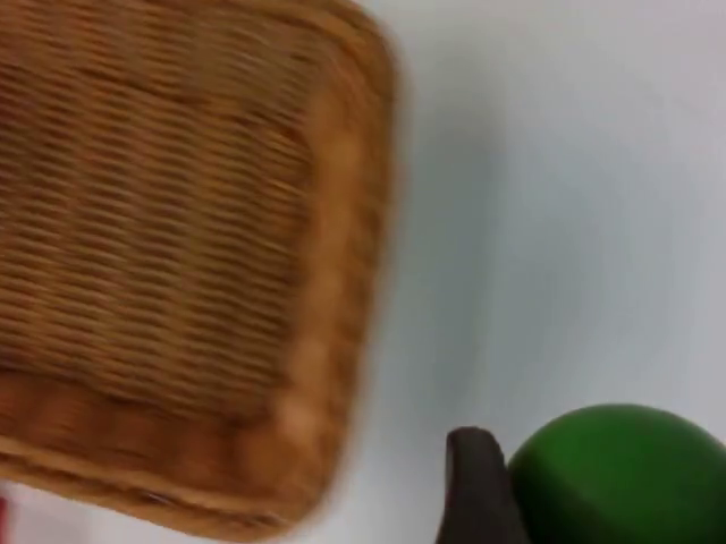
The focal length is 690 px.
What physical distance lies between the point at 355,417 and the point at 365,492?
0.031m

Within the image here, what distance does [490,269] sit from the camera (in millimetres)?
304

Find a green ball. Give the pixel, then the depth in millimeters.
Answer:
(621, 472), 102 millimeters

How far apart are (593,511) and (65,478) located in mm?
187

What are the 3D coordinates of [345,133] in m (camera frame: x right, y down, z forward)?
(-0.006, -0.060, 0.261)

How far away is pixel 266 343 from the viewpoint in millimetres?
281

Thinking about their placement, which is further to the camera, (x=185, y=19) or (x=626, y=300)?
(x=626, y=300)

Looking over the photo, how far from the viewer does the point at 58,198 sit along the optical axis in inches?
11.22

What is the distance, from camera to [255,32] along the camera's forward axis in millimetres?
255

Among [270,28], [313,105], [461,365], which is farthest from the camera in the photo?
[461,365]

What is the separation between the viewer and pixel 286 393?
267 mm

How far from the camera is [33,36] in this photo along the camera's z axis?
0.901ft

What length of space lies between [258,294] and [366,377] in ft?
0.194

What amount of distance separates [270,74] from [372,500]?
0.179m

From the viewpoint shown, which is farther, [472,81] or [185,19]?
[472,81]

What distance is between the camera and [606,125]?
1.028 ft

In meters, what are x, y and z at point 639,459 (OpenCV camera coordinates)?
(0.041, 0.025, 0.103)

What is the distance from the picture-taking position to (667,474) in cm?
10.2
